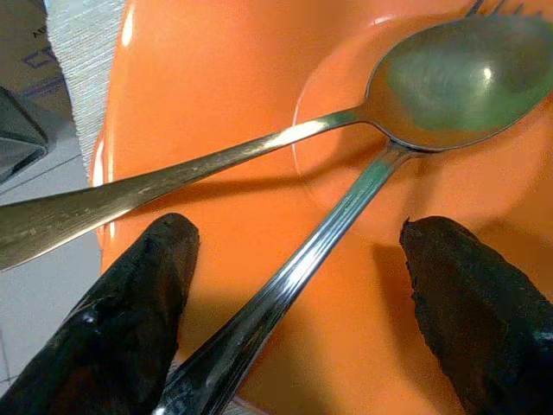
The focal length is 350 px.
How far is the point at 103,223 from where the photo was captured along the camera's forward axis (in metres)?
0.096

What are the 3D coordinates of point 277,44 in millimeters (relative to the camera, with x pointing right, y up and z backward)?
(1, 58, -127)

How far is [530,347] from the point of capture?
56 mm

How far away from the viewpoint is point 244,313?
89 mm

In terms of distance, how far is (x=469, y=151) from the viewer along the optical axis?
11.5cm

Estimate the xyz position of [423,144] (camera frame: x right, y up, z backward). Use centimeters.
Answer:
(4.7, 1.9, -11.0)

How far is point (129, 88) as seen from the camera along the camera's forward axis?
11.0 cm

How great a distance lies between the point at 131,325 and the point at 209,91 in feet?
0.271

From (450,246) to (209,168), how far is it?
72mm

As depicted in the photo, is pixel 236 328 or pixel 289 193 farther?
pixel 289 193

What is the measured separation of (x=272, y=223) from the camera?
11.2 centimetres

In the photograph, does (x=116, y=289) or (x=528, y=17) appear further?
(x=528, y=17)

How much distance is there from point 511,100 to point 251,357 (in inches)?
4.22

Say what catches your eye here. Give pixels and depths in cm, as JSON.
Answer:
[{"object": "spoon", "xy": [259, 151], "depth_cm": 11.4}]

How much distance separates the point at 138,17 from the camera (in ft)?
0.364

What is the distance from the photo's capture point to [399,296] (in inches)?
3.97

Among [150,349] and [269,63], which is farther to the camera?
[269,63]
